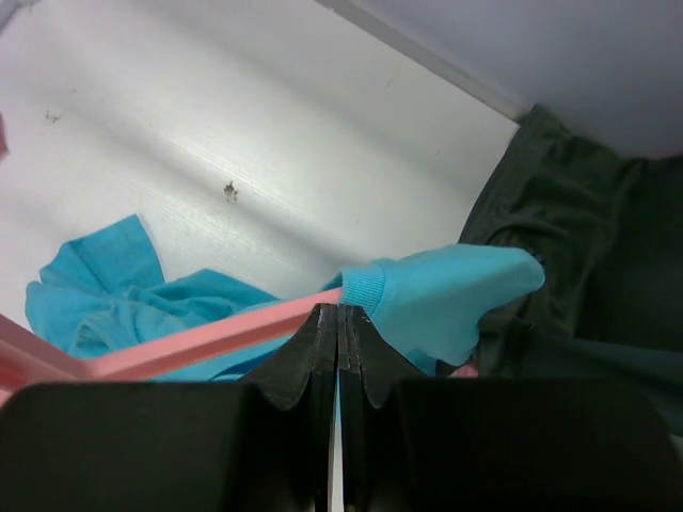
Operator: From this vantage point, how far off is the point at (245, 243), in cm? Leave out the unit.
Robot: 44.3
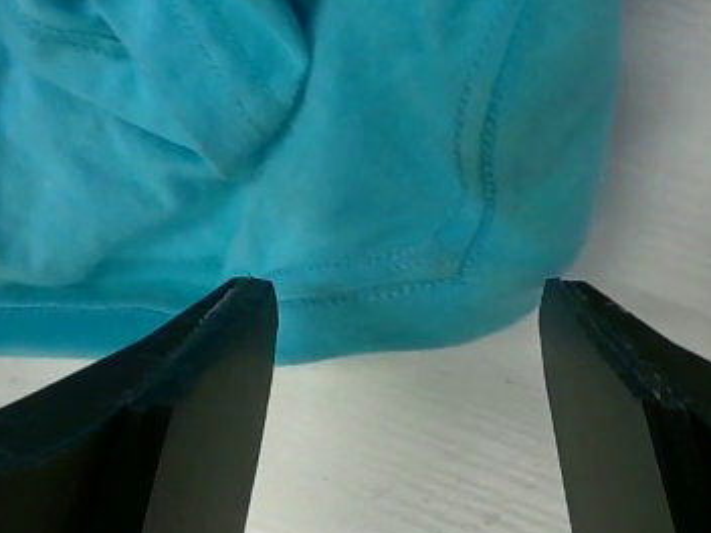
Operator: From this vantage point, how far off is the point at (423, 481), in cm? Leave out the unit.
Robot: 21.1
